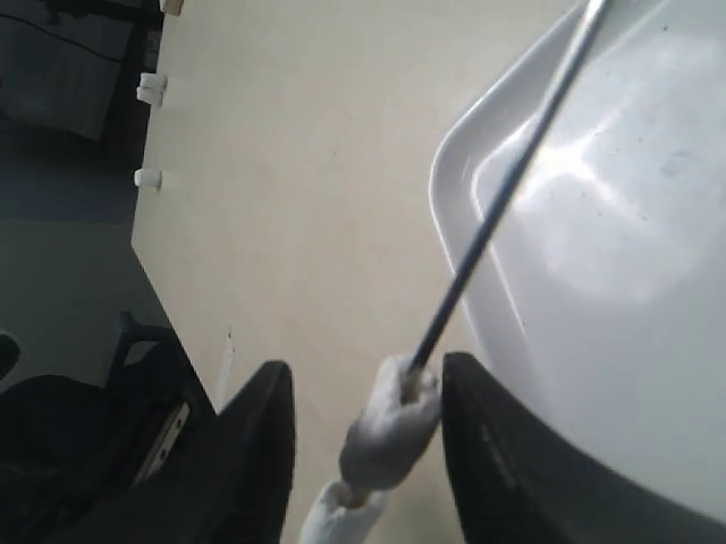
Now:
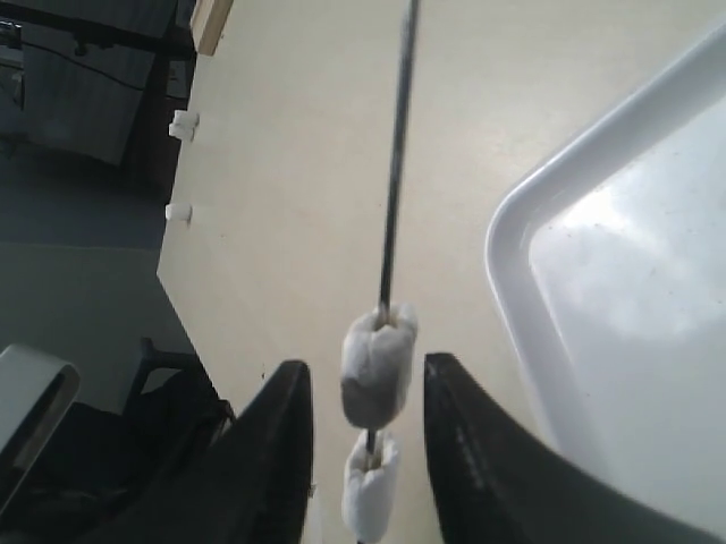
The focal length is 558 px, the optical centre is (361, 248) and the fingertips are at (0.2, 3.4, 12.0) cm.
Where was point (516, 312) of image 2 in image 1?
[458, 249]
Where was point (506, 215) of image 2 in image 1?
[448, 150]
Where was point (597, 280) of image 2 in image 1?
[533, 207]
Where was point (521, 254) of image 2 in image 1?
[462, 188]
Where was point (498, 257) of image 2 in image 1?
[441, 195]
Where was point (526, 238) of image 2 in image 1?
[468, 171]
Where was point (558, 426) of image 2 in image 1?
[496, 356]
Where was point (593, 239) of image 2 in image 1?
[530, 167]
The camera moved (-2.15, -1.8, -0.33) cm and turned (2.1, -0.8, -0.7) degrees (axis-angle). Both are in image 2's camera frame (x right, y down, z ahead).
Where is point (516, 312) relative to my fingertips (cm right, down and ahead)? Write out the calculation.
In image 1: (458, 249)
Lens distortion: small
Corrected for the turn = (458, 249) rotated by (-2.1, 0.8, 0.7) degrees = (466, 271)
Parallax in x = 466 - 516 = -50 px
Pixels from centre = 466 - 361 = 105 px
Depth = (focal length * move right - pixels from centre * move ahead) / parallax = (558 * (-2.15) - 105 * (-0.33)) / (-50) = (-1199.7 - (-34.65)) / (-50) = -1165.05 / (-50) = 23.3 cm
Right of the camera = (x - centre x) * depth / focal length = (516 - 361) * 23.3 / 558 = 6.5 cm
Down from the camera = (y - centre y) * depth / focal length = (312 - 248) * 23.3 / 558 = 2.7 cm
Offset = (right, down, depth) - fingertips = (6.5, 2.7, 23.3) - (0.2, 3.4, 12.0) = (6.3, -0.7, 11.3) cm
Between the fingers? no
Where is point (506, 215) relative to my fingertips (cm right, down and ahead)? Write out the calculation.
In image 1: (448, 150)
Lens distortion: small
Corrected for the turn = (448, 150) rotated by (-2.1, 0.8, 0.7) degrees = (457, 172)
Parallax in x = 457 - 506 = -49 px
Pixels from centre = 457 - 361 = 96 px
Depth = (focal length * move right - pixels from centre * move ahead) / parallax = (558 * (-2.15) - 96 * (-0.33)) / (-49) = (-1199.7 - (-31.68)) / (-49) = -1168.02 / (-49) = 23.8 cm
Right of the camera = (x - centre x) * depth / focal length = (506 - 361) * 23.8 / 558 = 6.2 cm
Down from the camera = (y - centre y) * depth / focal length = (215 - 248) * 23.8 / 558 = -1.4 cm
Offset = (right, down, depth) - fingertips = (6.2, -1.4, 23.8) - (0.2, 3.4, 12.0) = (6.0, -4.8, 11.8) cm
Between the fingers? no
